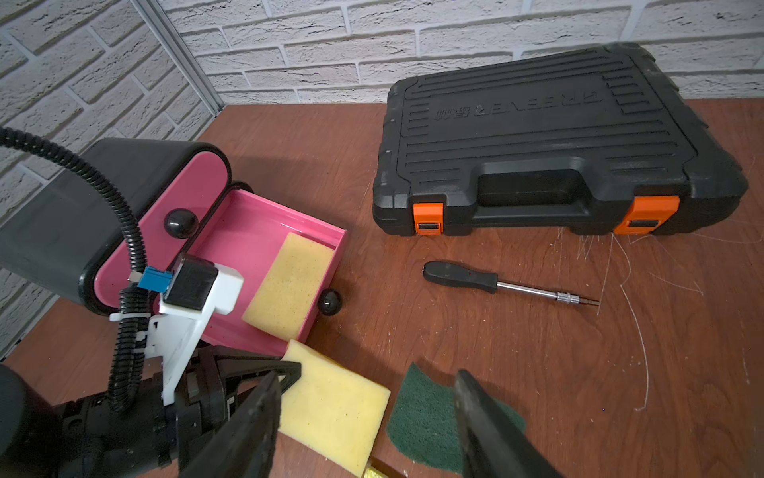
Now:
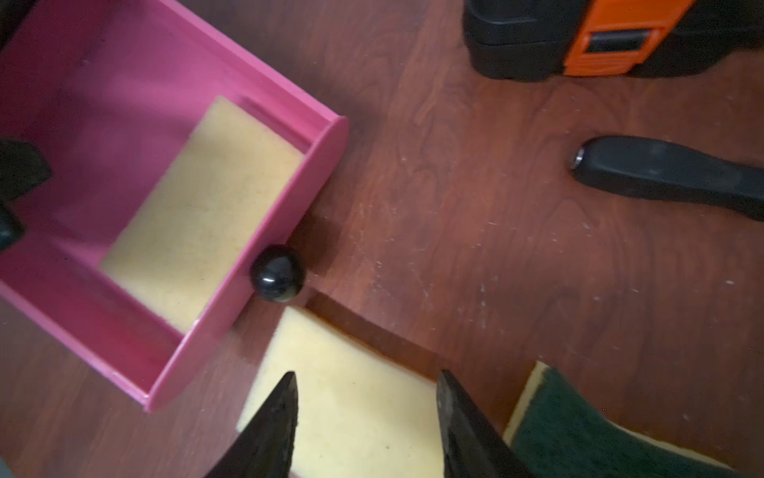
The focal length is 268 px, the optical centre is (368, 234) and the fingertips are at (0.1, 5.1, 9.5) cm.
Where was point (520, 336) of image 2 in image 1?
[405, 354]
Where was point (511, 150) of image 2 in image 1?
[401, 267]
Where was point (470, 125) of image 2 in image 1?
[383, 255]
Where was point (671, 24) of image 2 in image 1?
[442, 222]
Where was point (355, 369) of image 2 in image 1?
[328, 374]
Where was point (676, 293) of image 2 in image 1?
[466, 327]
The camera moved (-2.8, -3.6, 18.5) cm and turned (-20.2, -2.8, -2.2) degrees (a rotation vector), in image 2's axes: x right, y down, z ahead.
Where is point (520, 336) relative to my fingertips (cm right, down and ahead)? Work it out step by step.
In image 1: (405, 354)
Lens distortion: small
Without the rotation = (405, 354) rotated by (20.2, 2.8, 2.2) degrees = (412, 254)
Disparity in x = 412 − 520 = -108 px
Pixels from centre = 412 − 368 = 44 px
Depth = (focal length × move right − pixels from centre × move ahead) ÷ disparity = (268 × (-2.8) − 44 × 18.5) ÷ (-108) = (-750.4 − 814) ÷ (-108) = -1564.4 ÷ (-108) = 14.5 cm
Right of the camera ≈ 8.3 cm
Down from the camera ≈ 5.1 cm
From the fingertips = (right, down, depth) − fingertips = (8.3, 5.1, 14.5) − (0.1, 5.1, 9.5) = (8.2, 0.0, 5.0) cm
Is that point where the fingertips would close? no
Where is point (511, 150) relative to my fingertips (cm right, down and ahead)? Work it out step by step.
In image 1: (401, 267)
Lens distortion: small
Without the rotation = (401, 267) rotated by (20.2, 2.8, 2.2) degrees = (416, 173)
Disparity in x = 416 − 511 = -95 px
Pixels from centre = 416 − 368 = 48 px
Depth = (focal length × move right − pixels from centre × move ahead) ÷ disparity = (268 × (-2.8) − 48 × 18.5) ÷ (-95) = (-750.4 − 888) ÷ (-95) = -1638.4 ÷ (-95) = 17.2 cm
Right of the camera ≈ 9.2 cm
Down from the camera ≈ -5.1 cm
From the fingertips = (right, down, depth) − fingertips = (9.2, -5.1, 17.2) − (0.1, 5.1, 9.5) = (9.1, -10.2, 7.7) cm
Is that point where the fingertips would close? no
